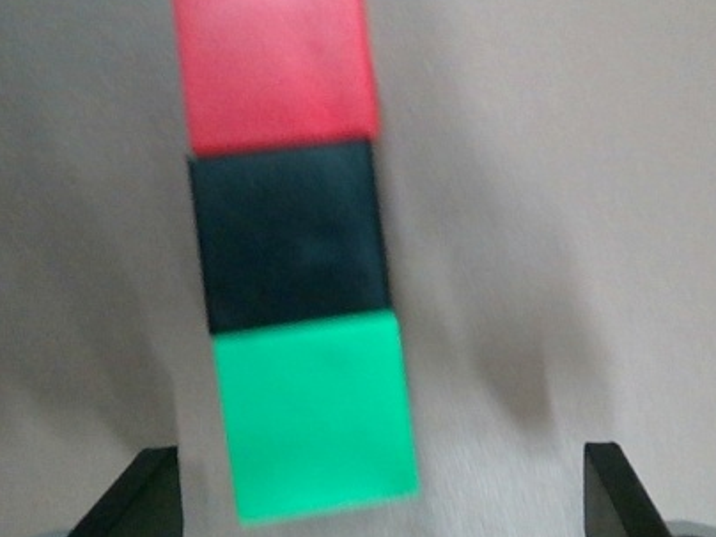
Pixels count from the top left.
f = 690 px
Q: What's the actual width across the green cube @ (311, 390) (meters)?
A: roughly 0.033 meters
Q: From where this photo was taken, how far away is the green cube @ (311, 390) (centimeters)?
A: roughly 12.5 centimeters
